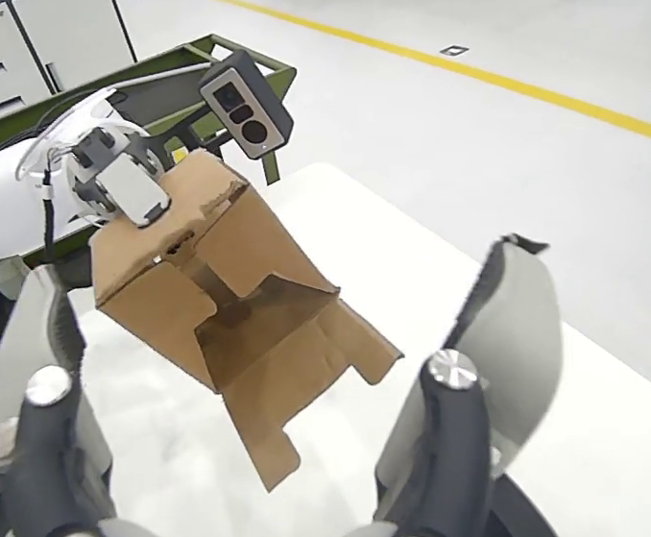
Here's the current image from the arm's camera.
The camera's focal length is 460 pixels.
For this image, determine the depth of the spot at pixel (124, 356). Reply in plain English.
Relative to the camera, the spot at pixel (124, 356) sits at a depth of 618 millimetres.

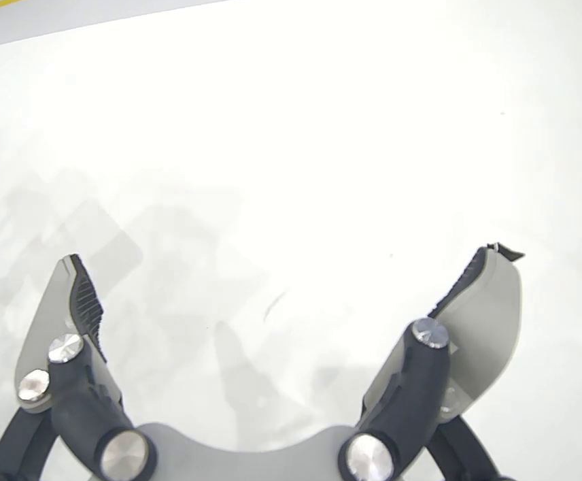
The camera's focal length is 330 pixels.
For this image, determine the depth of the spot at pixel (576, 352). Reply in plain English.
Relative to the camera, the spot at pixel (576, 352) sits at a depth of 170 millimetres.

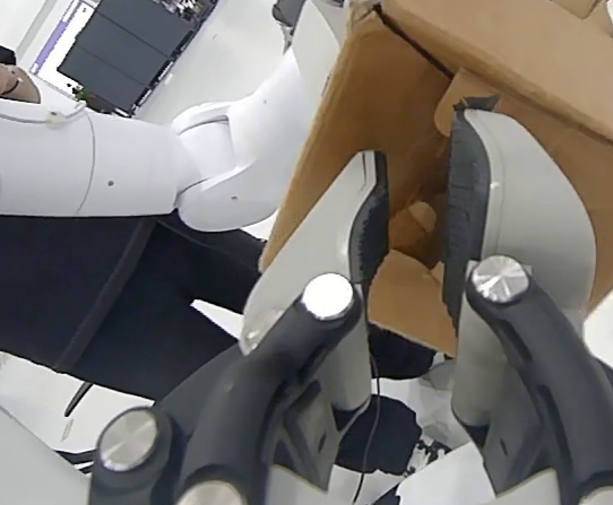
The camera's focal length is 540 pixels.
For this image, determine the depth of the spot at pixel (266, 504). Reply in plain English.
Relative to the camera, the spot at pixel (266, 504) sits at a depth of 69 millimetres.

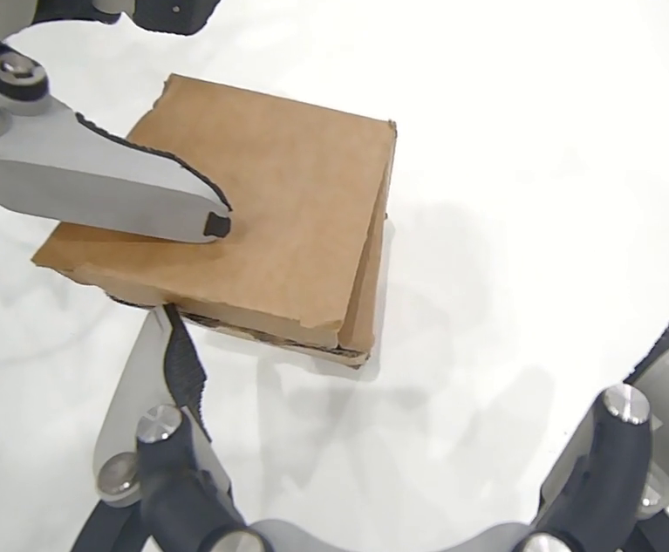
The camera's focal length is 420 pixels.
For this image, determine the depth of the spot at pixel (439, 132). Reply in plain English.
Relative to the camera, the spot at pixel (439, 132) sits at a depth of 230 millimetres.

